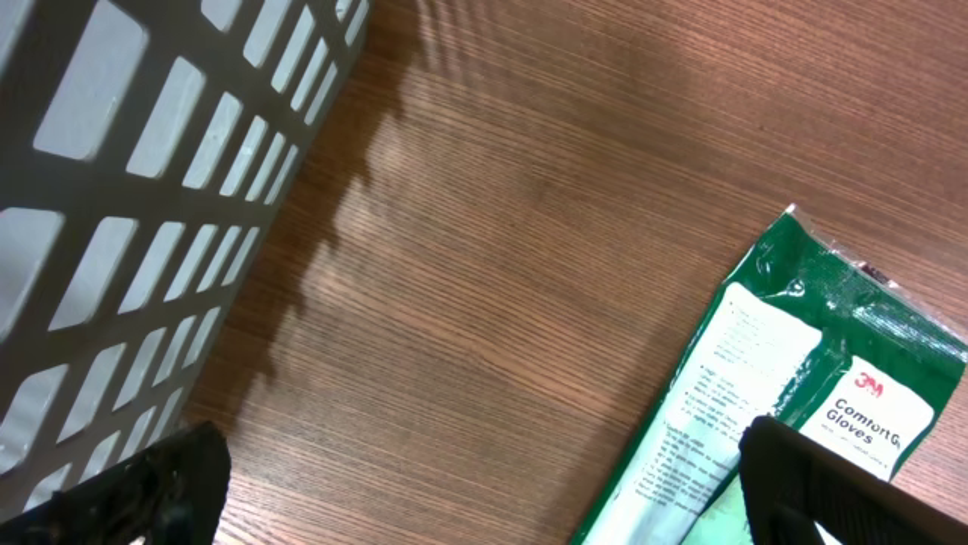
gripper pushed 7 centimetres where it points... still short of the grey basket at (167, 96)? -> no
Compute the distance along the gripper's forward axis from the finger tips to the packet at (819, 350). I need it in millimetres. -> 131 millimetres forward.
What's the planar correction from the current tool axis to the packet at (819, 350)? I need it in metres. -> The alignment correction needed for the packet at (819, 350) in gripper coordinates is 0.167 metres to the right and 0.069 metres down.
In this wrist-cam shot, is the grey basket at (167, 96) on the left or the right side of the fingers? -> Going by the photo, left.
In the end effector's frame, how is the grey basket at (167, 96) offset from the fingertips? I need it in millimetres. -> Go 66 millimetres to the left, 61 millimetres up and 37 millimetres forward.
